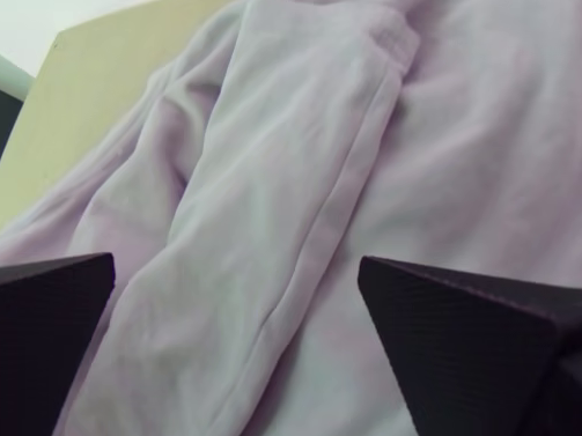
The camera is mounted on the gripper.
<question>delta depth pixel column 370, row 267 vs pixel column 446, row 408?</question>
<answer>3.5 cm</answer>
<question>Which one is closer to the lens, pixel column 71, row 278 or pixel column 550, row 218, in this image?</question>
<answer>pixel column 71, row 278</answer>
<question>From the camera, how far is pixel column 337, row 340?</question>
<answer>15.3 cm</answer>
